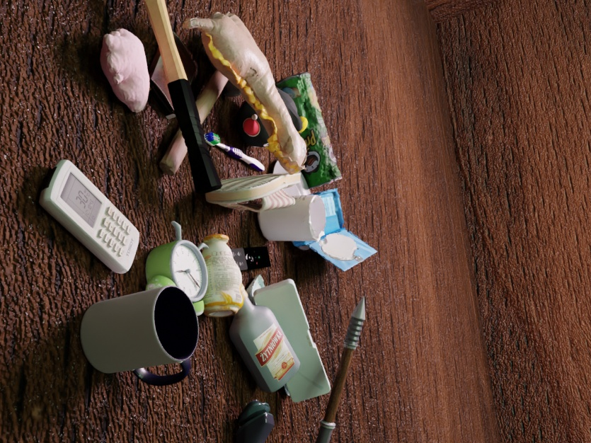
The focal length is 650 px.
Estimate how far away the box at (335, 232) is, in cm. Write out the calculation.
Edges: (316, 193), (360, 262)
Real span ~ 15.7 cm
Span in the image = sqrt((360 - 316)**2 + (262 - 193)**2) = 82 px
Distance = focal length * real span / span in the image = 650 * 15.7 / 82 = 124.5 cm
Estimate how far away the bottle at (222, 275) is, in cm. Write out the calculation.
Edges: (221, 233), (223, 317)
Real span ~ 11.3 cm
Span in the image = sqrt((223 - 221)**2 + (317 - 233)**2) = 84 px
Distance = focal length * real span / span in the image = 650 * 11.3 / 84 = 87.4 cm
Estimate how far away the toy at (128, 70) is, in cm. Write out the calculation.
Edges: (117, 29), (136, 112)
Real span ~ 10.5 cm
Span in the image = sqrt((136 - 117)**2 + (112 - 29)**2) = 85 px
Distance = focal length * real span / span in the image = 650 * 10.5 / 85 = 80.3 cm
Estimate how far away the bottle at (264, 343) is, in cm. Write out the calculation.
Edges: (243, 293), (291, 377)
Real span ~ 14.0 cm
Span in the image = sqrt((291 - 243)**2 + (377 - 293)**2) = 97 px
Distance = focal length * real span / span in the image = 650 * 14.0 / 97 = 93.8 cm
